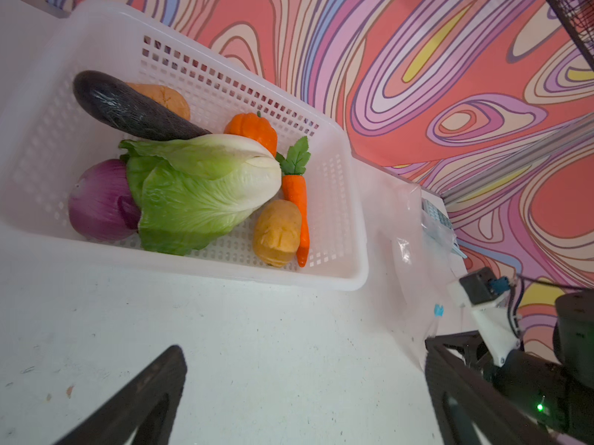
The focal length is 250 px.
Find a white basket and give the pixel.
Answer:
[216,77]

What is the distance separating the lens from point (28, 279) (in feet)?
0.763

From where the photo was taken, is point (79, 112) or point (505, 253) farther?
point (505, 253)

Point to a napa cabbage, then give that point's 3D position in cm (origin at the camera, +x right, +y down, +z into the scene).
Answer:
[201, 193], at (-9.6, -2.8, 25.5)

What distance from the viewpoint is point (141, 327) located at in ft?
0.860

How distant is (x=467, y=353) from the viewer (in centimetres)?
29.5

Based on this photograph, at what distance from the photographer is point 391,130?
1.950 feet

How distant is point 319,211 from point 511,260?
2.028ft

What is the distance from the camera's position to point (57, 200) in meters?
0.230

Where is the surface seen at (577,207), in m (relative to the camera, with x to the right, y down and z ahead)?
(0.670, -0.034, 0.568)

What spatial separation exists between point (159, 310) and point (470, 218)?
0.864 m

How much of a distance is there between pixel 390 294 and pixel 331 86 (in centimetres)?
40.4

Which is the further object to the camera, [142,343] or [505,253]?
[505,253]

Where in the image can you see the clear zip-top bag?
(405,247)

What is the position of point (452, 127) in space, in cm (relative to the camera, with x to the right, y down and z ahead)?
(38.4, -22.0, 59.4)

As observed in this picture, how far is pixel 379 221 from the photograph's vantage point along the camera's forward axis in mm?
559

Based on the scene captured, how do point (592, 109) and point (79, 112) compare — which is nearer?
point (79, 112)

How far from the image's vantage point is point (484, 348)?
11.46 inches

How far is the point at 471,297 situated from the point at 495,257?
1.809 ft

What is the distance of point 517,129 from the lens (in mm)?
607
